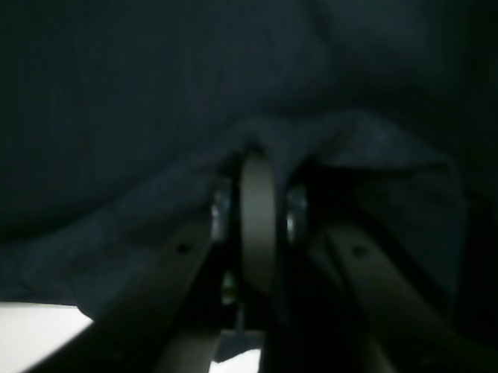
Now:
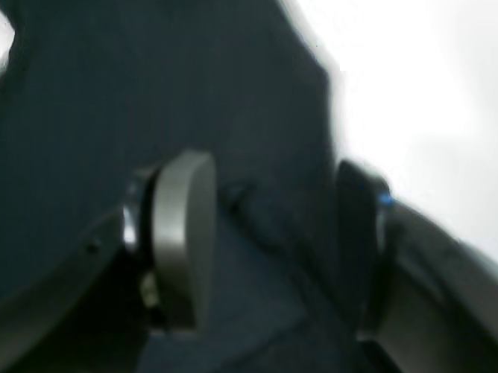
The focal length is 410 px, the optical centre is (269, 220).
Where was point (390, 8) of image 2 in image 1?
out of view
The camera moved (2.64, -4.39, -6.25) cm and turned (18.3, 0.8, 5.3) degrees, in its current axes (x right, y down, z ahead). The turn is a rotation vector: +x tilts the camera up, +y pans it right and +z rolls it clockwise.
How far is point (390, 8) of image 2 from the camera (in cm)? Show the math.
In image 1: out of view, so can't triangulate
Estimated depth: about 21.1 cm
